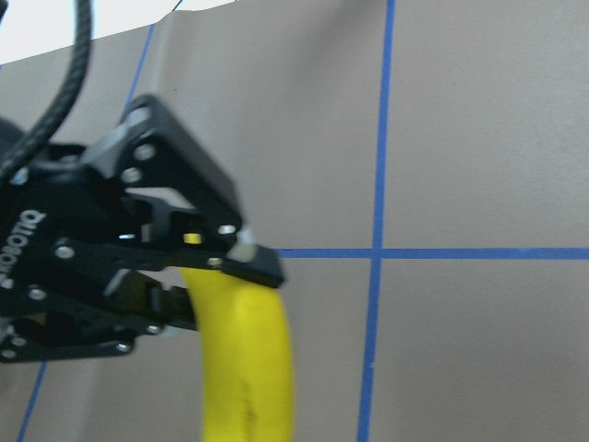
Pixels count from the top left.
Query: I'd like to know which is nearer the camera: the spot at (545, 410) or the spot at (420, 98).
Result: the spot at (545, 410)
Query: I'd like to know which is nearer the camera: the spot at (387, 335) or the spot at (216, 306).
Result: the spot at (216, 306)
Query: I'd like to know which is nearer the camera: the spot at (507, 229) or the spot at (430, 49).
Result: the spot at (507, 229)
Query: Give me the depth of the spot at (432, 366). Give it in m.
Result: ~0.356 metres
